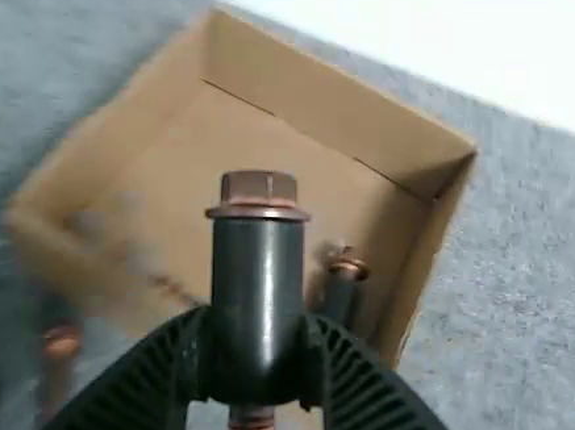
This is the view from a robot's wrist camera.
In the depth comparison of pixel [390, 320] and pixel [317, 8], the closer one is pixel [390, 320].
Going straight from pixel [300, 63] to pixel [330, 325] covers 20.8 cm.
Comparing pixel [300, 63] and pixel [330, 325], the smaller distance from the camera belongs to pixel [330, 325].
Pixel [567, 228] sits 34.8 cm from the camera.
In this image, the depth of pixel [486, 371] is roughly 28.3 cm.
